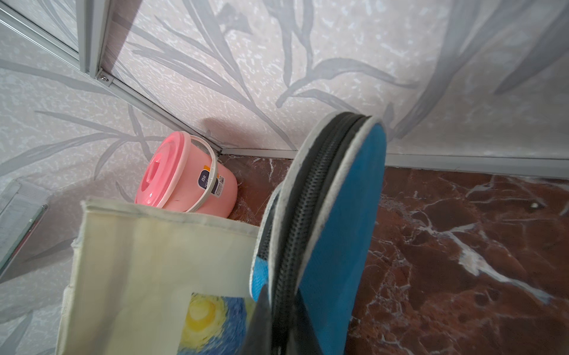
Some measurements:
Estimate the camera's range to the surface at <384, 214>.

29.3 cm.

Say how much deeper the surface at <243, 283> sits than the surface at <153, 322>.

4.1 cm.

From the camera's point of view, how much farther is the surface at <110, 108> than the surface at <270, 16>?

34.6 cm.

Determine whether the surface at <508, 123> is located at a distance greater than 12 cm from the camera.

Yep.

Measure the surface at <110, 108> to the surface at <88, 263>, straight line.

60.3 cm.

If I'm looking through this camera, how far away is the surface at <88, 263>?

13.1 cm.

